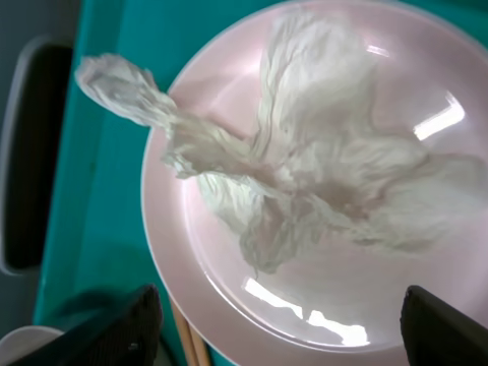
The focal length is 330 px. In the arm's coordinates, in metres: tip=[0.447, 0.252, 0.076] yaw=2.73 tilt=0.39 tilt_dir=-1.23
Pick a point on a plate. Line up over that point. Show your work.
Plate: pixel (313, 314)
Spot straight below the gripper: (321, 229)
Error right in the picture ≈ -0.002 m
Error up in the picture ≈ -0.047 m
Picture right, in the arm's axes = (cos(yaw), sin(yaw)) = (cos(2.73), sin(2.73)) = (-0.916, 0.400)
Picture up, in the arm's axes = (-sin(yaw), cos(yaw)) = (-0.400, -0.916)
Move = error right · picture right + error up · picture up = -0.002 · (-0.916, 0.400) + (-0.047) · (-0.400, -0.916) = (0.021, 0.042) m
Target = tip + move = (0.447, 0.252) + (0.021, 0.042) = (0.468, 0.294) m
Length of the move = √(0.021² + 0.042²) = 0.047 m
Lined up before moving (within 0.02 m)? 0.047 ≥ 0.02, so no
